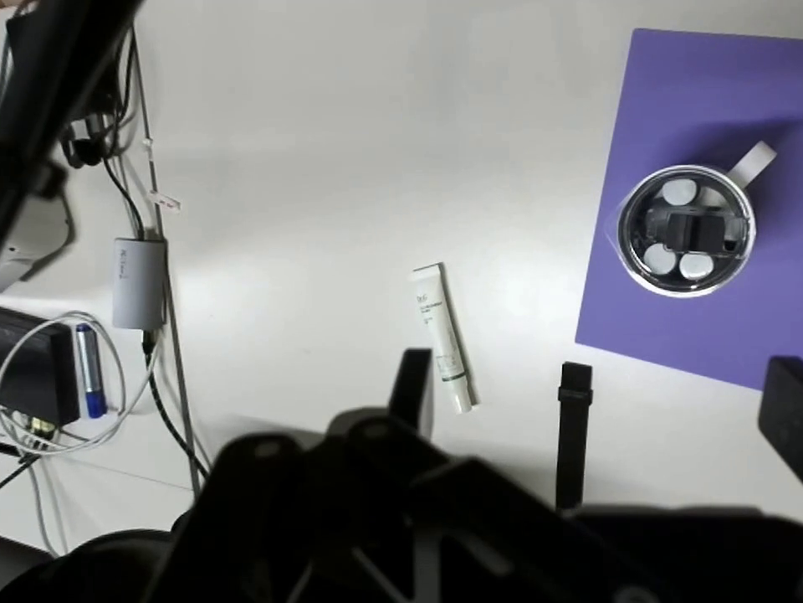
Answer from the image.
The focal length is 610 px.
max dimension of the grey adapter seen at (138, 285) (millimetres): 105
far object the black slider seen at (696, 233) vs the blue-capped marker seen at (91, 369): blue-capped marker
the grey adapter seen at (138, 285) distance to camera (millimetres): 702
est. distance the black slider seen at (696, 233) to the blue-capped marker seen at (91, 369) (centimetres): 77.1
